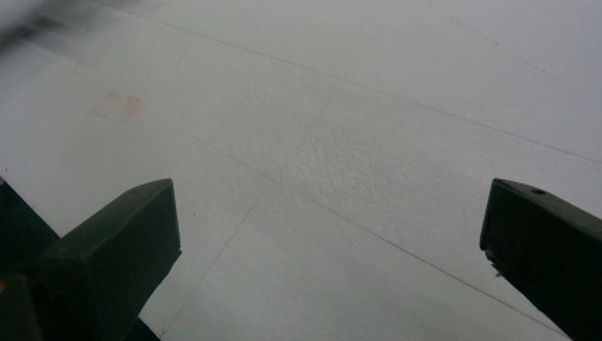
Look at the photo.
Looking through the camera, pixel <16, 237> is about 217 millimeters away.
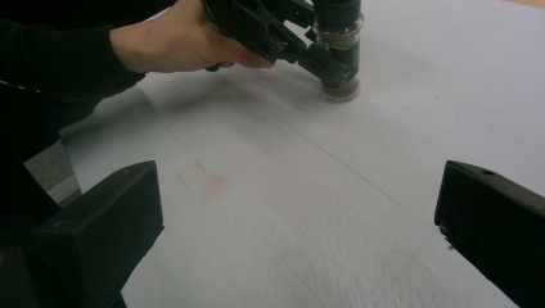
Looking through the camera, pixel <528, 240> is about 64 millimeters away.
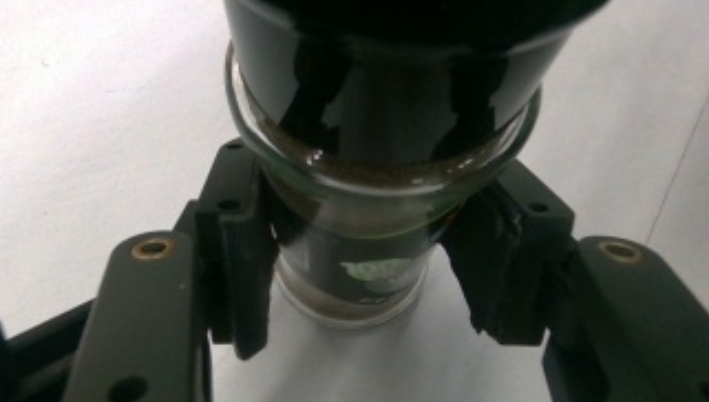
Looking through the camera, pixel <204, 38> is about 170 millimeters away.
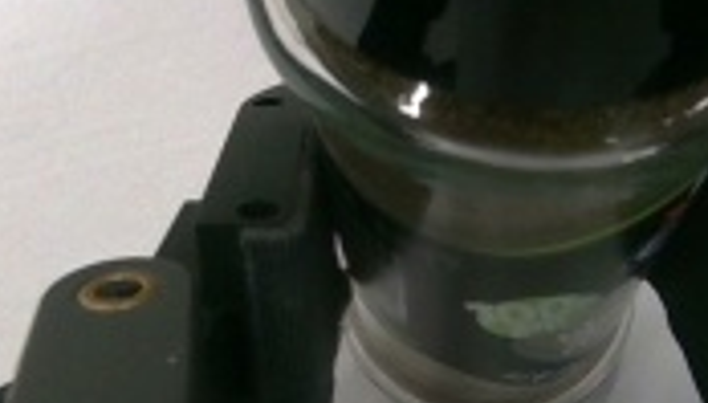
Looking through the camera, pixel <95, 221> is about 143 millimeters away.
